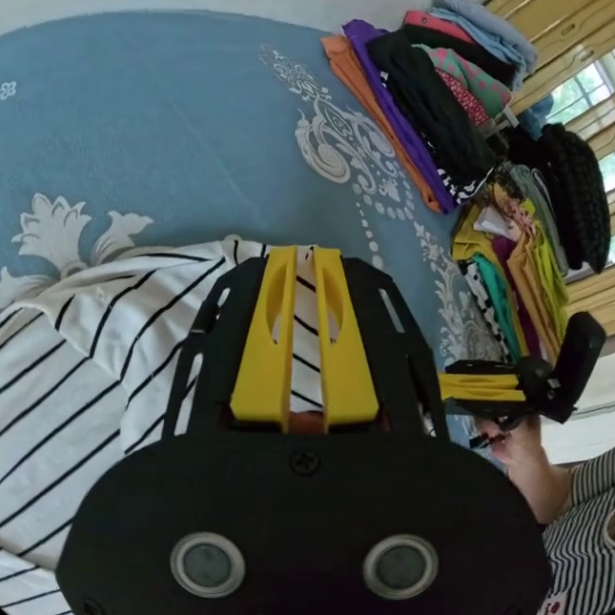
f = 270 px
How far from the camera would you say point <214, 160> is? 27.7 centimetres
How far from the camera would you say point <184, 145> is? 25.7 centimetres
How far from the camera would you say point <200, 226> is? 25.7 centimetres
How far from the camera would you say point <488, 293> is? 56.7 centimetres
How far from the camera would you say point <176, 258> is? 22.6 centimetres
How far from the camera would you say point <314, 142> is? 38.7 centimetres
Depth reading at point <107, 87>? 19.8 centimetres
